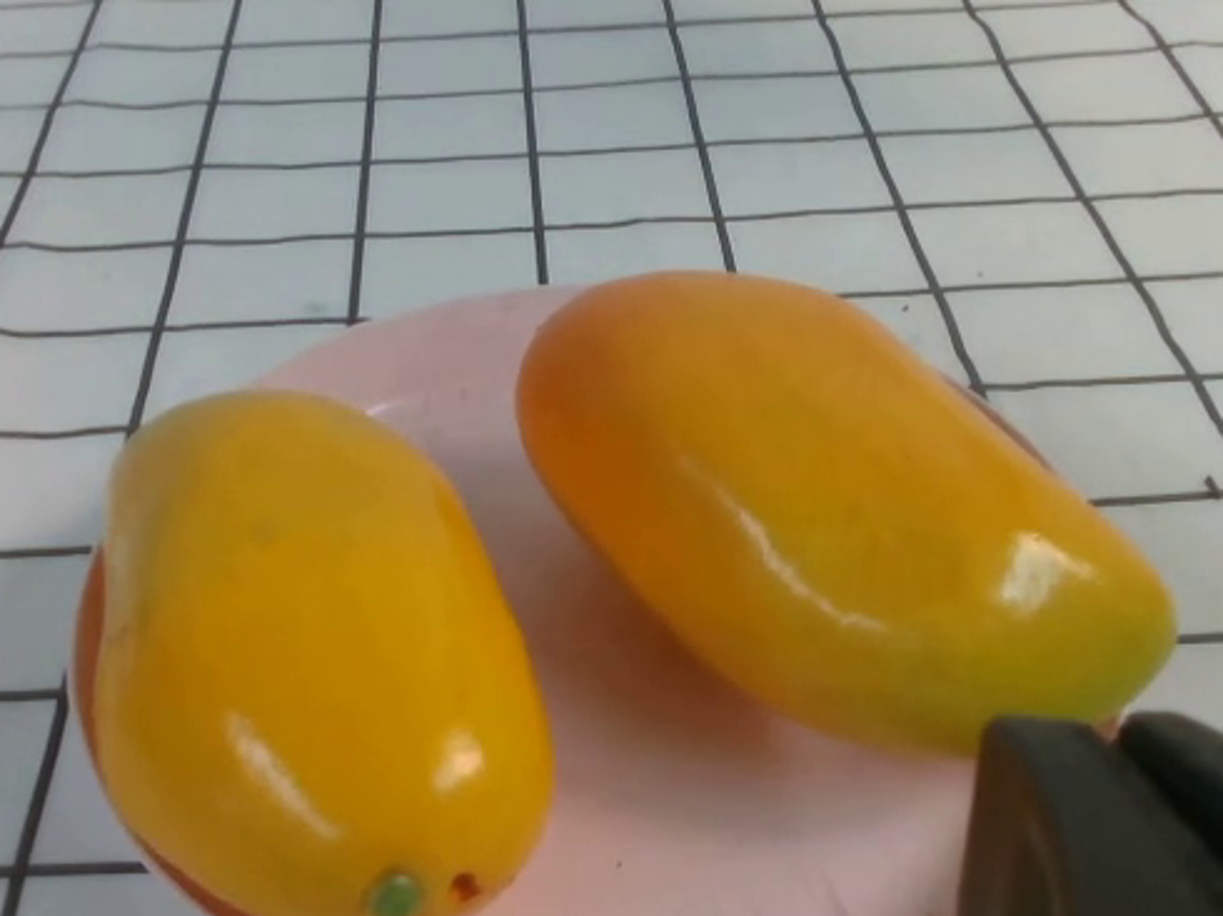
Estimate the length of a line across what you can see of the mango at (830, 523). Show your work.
Physical span ≈ 6.1 cm
Edges: (706, 662), (953, 387)
Apparent span = √((953 - 706)² + (662 - 387)²) = 370 px
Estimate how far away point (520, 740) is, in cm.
20.6
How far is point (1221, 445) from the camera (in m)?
0.33
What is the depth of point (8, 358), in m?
0.37
